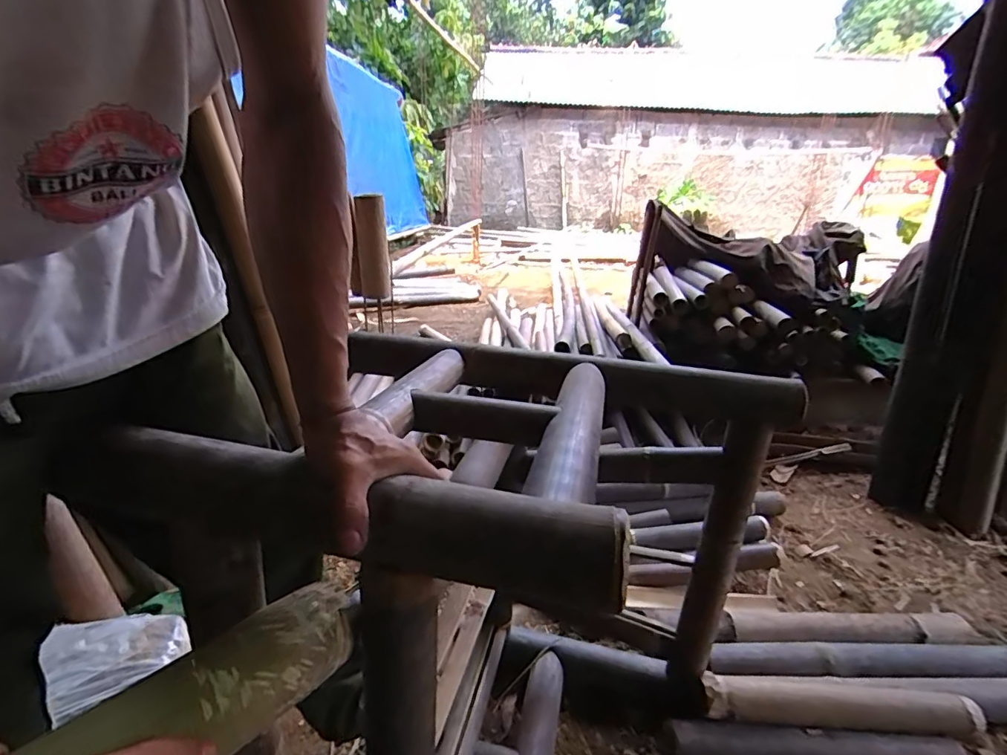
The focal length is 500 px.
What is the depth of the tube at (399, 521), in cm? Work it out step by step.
Opposite edges: (69, 451), (628, 565)
True size ~ 42.9 cm
Size in the image = sqrt((628 - 69)**2 + (565 - 451)**2) = 571 px
Distance from the camera = focal length * true size / size in the image = 500 * 42.9 / 571 = 37.6 cm
